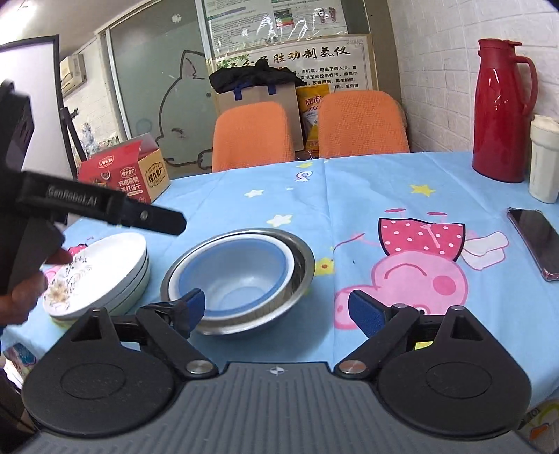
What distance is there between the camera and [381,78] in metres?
1.191

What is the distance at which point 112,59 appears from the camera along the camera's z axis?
4.304 ft

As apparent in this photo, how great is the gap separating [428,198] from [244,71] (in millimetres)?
1183

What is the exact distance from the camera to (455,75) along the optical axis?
0.588m

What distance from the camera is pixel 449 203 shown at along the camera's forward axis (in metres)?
0.338

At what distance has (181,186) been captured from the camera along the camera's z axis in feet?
2.055

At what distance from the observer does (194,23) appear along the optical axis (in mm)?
1162

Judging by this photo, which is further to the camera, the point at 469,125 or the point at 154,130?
the point at 154,130

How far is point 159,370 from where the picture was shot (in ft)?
0.167

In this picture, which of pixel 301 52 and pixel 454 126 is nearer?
pixel 454 126

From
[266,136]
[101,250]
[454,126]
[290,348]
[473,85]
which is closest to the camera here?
[290,348]

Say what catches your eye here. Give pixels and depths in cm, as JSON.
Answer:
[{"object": "bowls", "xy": [237, 275], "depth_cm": 26.6}]

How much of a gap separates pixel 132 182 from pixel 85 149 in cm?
188.1

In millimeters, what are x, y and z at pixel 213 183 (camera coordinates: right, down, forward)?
(-148, -101, 585)

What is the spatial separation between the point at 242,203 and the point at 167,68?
4.828ft

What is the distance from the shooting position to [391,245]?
0.937 ft

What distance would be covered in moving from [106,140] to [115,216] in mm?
2115

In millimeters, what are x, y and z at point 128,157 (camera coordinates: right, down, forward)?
(-348, -163, 518)
